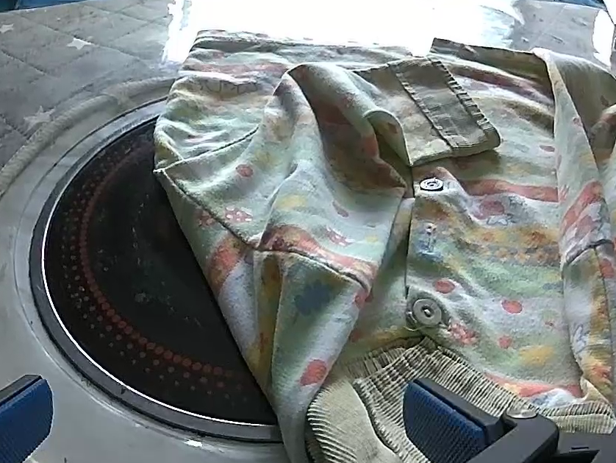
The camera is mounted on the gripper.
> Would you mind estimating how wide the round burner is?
Around 7.1 centimetres, I'd say.
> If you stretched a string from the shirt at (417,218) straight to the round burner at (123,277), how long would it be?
I'd say 14.2 centimetres.
